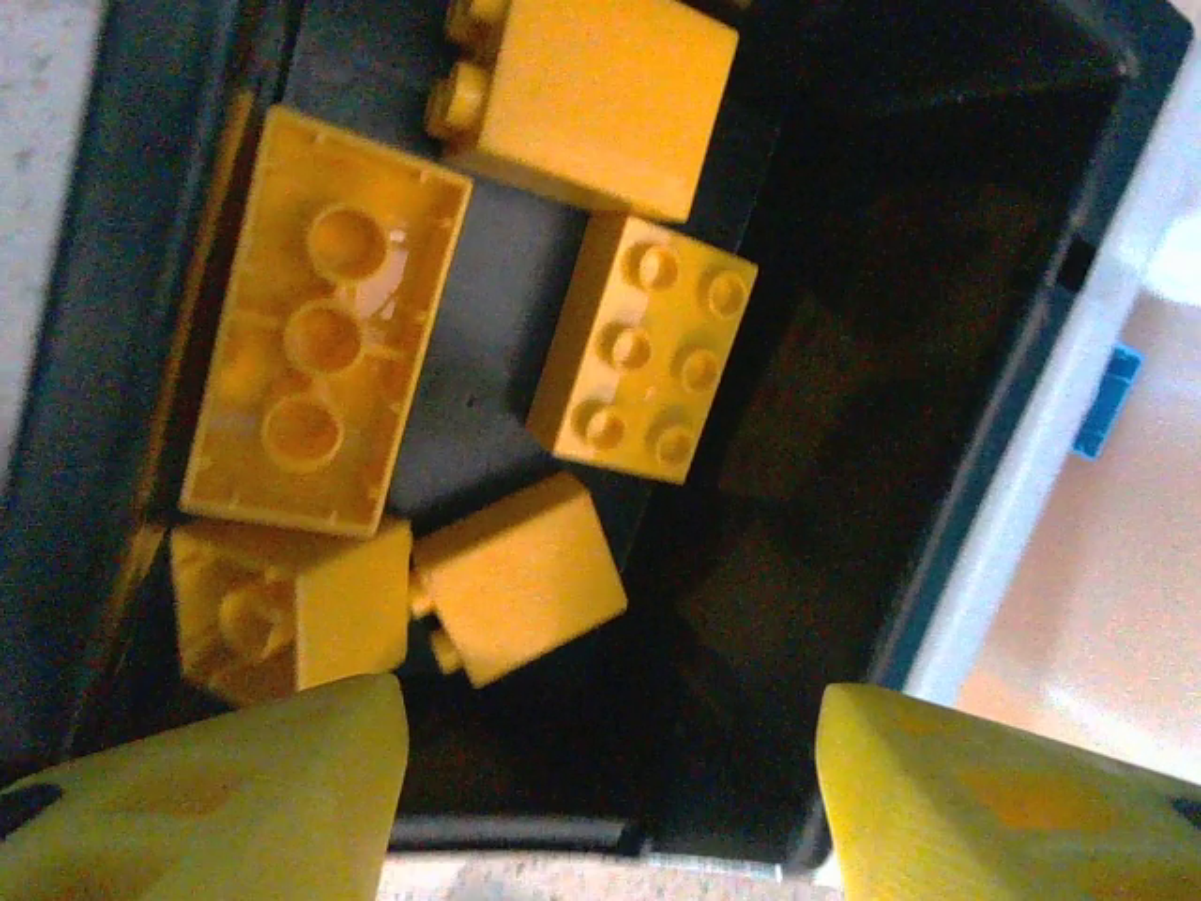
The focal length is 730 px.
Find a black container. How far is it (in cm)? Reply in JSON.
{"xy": [920, 167], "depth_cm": 12.5}
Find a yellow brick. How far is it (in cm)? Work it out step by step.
Pixel: (286, 610)
Edges: (176, 611), (407, 613)
Size in pixels = √((407 − 176)² + (613 − 611)²) = 231 px
Real size ≈ 4.0 cm
Depth = focal length × real size ÷ size in pixels = 730 × 4.0 ÷ 231 = 12.6 cm
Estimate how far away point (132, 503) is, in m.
0.079
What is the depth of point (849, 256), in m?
0.135
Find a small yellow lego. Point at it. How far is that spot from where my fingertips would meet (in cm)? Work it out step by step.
Where the fingertips would meet: pixel (610, 717), depth ≈ 9.3 cm
Small yellow lego: pixel (582, 102), depth ≈ 12.2 cm
Forward = object depth − fingertip depth = 12.2 − 9.3 = 2.9 cm
Right of the fingertips ≈ -0.4 cm
Down from the fingertips ≈ -9.2 cm
Total distance = √(forward² + right² + down²) = √(2.9² + (-0.4)² + (-9.2)²) = 9.7 cm
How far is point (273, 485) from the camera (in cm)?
12.1
